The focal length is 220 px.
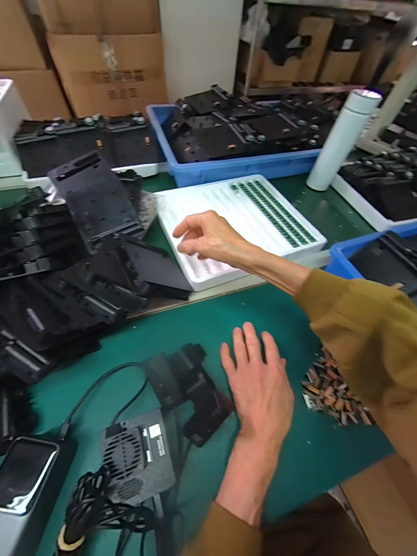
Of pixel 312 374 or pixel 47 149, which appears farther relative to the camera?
pixel 47 149

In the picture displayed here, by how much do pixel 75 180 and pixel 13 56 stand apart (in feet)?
5.73

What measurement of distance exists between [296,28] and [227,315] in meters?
2.58

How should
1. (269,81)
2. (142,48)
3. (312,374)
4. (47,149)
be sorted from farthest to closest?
(269,81), (142,48), (47,149), (312,374)

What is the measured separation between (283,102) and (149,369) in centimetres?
99.7

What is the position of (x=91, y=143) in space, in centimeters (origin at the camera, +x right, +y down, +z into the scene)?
(-29.9, -34.4, 55.4)

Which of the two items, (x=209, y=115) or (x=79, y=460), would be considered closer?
(x=79, y=460)

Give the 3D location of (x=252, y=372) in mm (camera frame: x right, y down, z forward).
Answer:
(62, 132, 303)

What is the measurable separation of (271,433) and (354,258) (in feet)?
1.13

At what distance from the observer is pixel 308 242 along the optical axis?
482 mm

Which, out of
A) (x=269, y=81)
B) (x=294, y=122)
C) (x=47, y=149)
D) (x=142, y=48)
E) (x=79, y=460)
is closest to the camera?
(x=79, y=460)

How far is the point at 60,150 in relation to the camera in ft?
1.80

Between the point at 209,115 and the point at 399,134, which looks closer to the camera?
the point at 209,115

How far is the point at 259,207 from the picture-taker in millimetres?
543

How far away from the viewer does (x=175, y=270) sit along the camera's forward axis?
16.45 inches

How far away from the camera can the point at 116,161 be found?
587 mm

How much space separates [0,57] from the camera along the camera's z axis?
132.3cm

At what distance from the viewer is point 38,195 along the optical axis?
1.177 ft

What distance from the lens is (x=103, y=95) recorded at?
1425mm

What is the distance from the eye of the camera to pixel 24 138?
0.54 m

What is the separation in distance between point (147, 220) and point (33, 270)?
0.743ft

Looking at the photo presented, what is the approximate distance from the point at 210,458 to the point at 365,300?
267mm

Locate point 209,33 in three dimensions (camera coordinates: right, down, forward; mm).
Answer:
(5, -1667, 1472)
